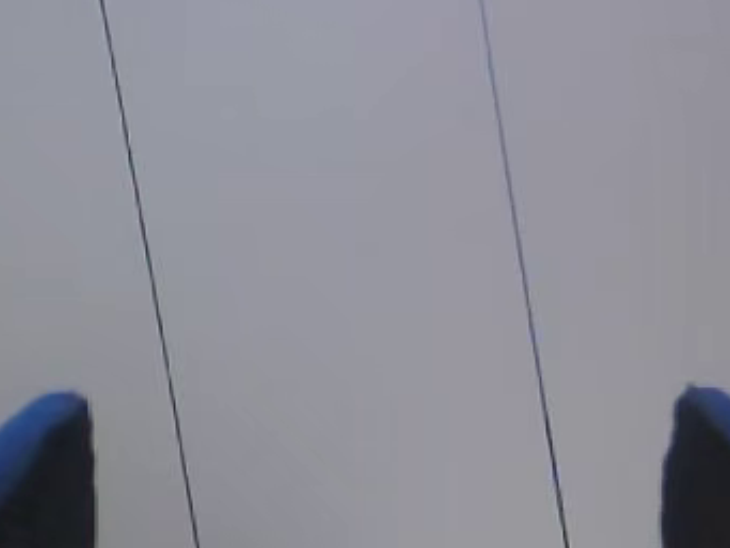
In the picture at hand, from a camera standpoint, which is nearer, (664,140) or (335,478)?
(664,140)

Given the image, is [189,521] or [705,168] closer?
[705,168]

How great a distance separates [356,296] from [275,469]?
215 mm

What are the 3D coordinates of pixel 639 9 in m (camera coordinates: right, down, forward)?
(0.270, -0.260, 1.022)

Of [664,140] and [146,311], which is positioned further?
[146,311]

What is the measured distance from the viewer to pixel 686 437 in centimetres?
11.2

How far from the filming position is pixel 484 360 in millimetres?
1113

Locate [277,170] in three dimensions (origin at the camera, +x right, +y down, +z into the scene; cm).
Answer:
(-9.2, -10.9, 109.9)

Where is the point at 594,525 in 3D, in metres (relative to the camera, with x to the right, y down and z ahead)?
(0.240, 0.262, 1.134)

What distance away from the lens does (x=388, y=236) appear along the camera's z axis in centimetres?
109.8

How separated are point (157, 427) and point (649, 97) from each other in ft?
2.067

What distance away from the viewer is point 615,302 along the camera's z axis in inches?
42.67

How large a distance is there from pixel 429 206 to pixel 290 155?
155 mm

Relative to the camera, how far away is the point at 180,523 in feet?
3.912

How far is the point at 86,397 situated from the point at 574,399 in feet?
1.735

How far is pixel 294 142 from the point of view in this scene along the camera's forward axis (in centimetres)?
109.0

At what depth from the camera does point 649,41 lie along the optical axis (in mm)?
1028

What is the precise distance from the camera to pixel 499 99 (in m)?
1.057

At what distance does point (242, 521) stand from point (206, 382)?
16.0cm

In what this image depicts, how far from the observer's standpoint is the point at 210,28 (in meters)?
1.077

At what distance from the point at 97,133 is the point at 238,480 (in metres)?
0.408
